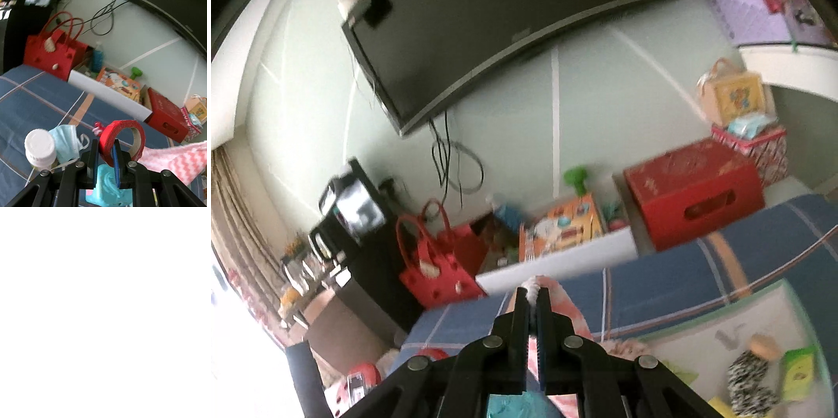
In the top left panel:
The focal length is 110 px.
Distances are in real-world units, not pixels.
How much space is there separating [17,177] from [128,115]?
1.419 ft

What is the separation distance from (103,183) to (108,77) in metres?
0.49

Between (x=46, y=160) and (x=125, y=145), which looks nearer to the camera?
(x=46, y=160)

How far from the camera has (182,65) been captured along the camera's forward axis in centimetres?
60.4

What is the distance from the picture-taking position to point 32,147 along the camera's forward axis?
5.18 inches

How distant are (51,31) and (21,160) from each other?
0.59 metres

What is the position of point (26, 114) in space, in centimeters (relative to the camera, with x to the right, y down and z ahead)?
(-20.6, 2.5, 25.5)

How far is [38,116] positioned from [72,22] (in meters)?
0.40

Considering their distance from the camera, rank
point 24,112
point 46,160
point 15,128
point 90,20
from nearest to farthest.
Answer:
1. point 46,160
2. point 15,128
3. point 24,112
4. point 90,20

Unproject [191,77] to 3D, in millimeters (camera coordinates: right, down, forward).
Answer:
(628, -208, 619)

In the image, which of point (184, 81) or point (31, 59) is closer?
point (31, 59)

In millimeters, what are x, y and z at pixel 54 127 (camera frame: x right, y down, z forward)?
(-127, 61, 272)

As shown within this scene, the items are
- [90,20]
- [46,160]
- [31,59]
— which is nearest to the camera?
[46,160]

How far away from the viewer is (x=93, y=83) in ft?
1.53

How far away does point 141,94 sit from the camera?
71.9cm

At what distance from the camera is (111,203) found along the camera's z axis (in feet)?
0.42

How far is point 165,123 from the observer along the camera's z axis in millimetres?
563

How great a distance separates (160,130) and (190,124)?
27.8cm

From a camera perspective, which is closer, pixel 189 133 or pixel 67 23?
pixel 67 23

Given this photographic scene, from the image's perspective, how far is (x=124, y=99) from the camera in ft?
1.57

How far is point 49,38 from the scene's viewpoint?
0.40 m

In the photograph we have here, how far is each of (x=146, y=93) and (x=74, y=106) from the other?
0.48 meters

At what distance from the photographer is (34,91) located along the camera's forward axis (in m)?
0.32
